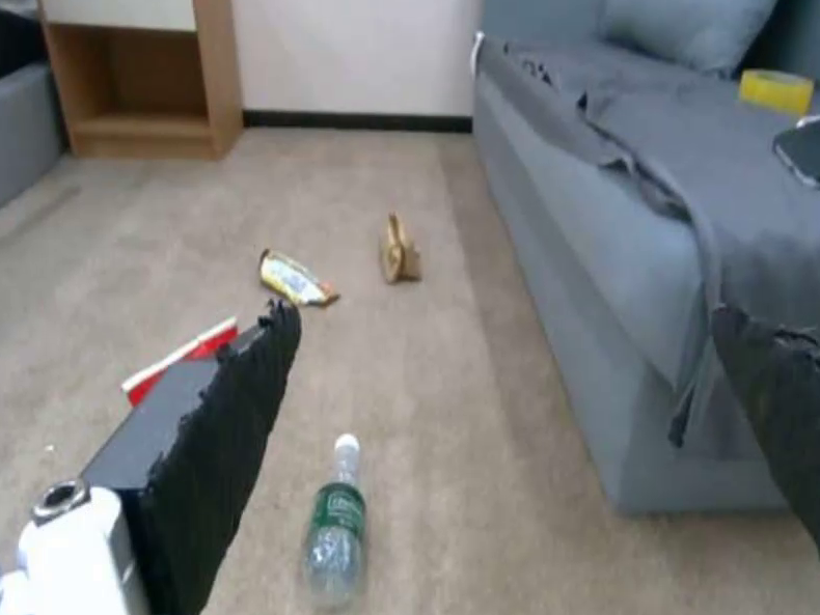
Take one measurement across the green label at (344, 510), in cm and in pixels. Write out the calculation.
Physical size ≈ 5.5 cm
Opposite edges: (314, 504), (364, 514)
Size in the image = √((364 - 314)² + (514 - 504)²) = 51 px
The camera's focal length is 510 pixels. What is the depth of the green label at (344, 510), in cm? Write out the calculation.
Depth = focal length × physical size / size in the image = 510 × 5.5 / 51 = 55.0 cm
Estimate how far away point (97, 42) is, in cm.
154.2
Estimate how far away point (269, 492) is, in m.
0.638
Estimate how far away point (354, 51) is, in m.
1.771
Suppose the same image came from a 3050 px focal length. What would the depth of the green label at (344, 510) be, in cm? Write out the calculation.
Depth = focal length × physical size / size in the image = 3050 × 5.5 / 51 = 328.9 cm
